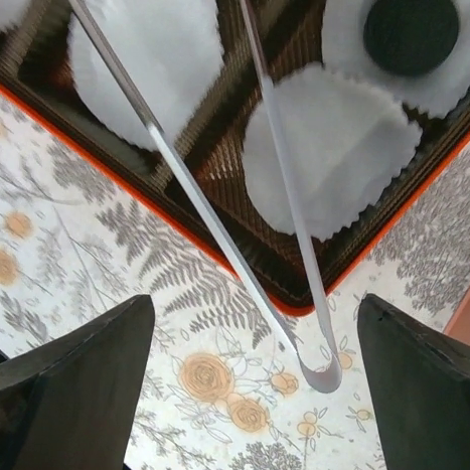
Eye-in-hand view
1. Suppose the picture were reflected as in a mirror. Where would the gripper sit relative to the black disc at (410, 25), right or left?
A. left B. right
B.
2. If the hand sits mid-frame, which side of it, right or left, has more room to spare because of the black disc?
A. left B. right
A.
